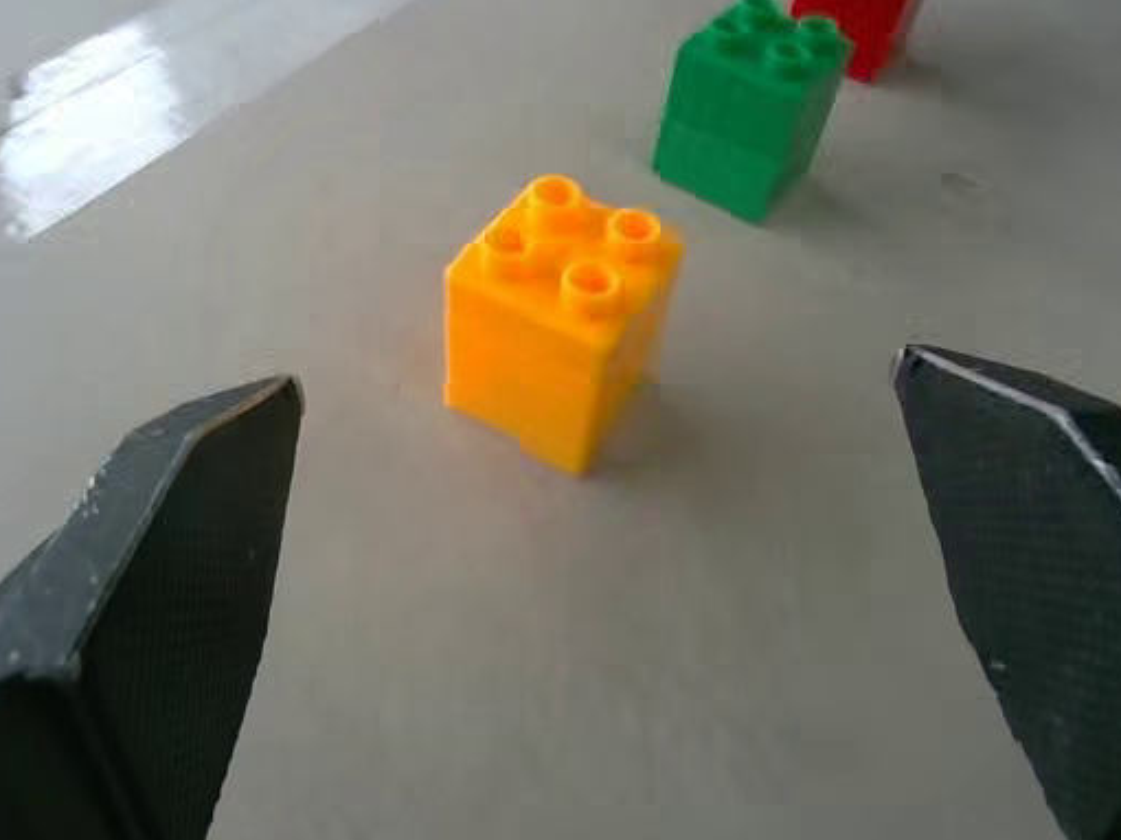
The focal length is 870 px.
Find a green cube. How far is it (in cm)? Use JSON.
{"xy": [755, 80], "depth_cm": 19.1}
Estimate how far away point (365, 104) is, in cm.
23.2
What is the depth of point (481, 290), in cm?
14.3
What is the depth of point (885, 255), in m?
0.20
